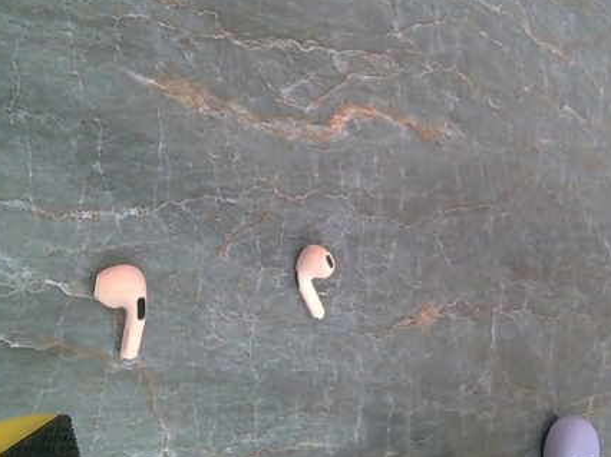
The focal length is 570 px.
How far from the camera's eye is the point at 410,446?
0.935ft

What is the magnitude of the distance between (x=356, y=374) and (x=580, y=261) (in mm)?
227

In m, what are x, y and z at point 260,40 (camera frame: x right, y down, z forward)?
(-0.019, -0.080, 0.242)

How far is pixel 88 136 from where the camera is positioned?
0.20 meters

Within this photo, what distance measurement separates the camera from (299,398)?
0.25 m

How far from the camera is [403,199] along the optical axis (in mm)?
291

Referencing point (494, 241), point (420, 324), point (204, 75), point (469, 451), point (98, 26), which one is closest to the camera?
point (98, 26)

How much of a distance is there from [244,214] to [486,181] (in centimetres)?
17.0

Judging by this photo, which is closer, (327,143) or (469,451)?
(327,143)

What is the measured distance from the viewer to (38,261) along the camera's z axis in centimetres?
18.8

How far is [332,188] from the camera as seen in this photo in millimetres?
262

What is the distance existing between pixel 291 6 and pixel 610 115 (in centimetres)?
31.6

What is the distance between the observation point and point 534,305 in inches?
14.19

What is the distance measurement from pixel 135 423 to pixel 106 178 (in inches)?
3.43

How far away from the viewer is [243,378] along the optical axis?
0.23 meters

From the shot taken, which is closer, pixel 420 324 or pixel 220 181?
pixel 220 181

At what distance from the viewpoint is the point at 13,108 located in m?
0.19

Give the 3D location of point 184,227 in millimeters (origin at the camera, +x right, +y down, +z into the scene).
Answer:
(-46, -1, 218)

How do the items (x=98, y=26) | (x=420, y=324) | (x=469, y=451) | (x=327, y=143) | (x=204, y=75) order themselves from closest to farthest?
(x=98, y=26) → (x=204, y=75) → (x=327, y=143) → (x=420, y=324) → (x=469, y=451)

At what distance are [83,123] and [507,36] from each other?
27.4cm

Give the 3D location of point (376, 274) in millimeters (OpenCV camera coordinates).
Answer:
(35, 23, 277)

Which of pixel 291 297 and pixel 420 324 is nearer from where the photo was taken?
pixel 291 297
